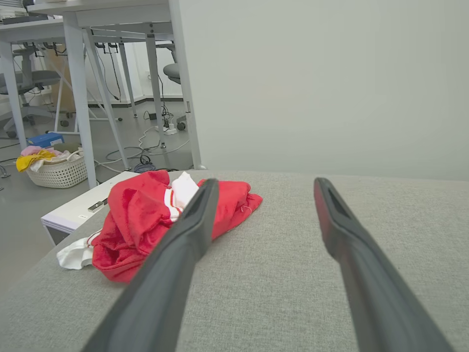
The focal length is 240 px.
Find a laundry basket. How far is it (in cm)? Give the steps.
Position in the image: (59, 174)
Edge pixels: (54, 162), (62, 188)
Span in the image = √((62 - 54)² + (188 - 162)²) = 27 px
Real span ≈ 13.6 cm
Depth = focal length × real span / span in the image = 240 × 13.6 / 27 = 120.9 cm
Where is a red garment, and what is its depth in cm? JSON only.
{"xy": [138, 223], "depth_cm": 24.5}
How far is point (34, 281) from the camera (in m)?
0.283
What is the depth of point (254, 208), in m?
0.366
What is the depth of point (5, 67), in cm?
120.3
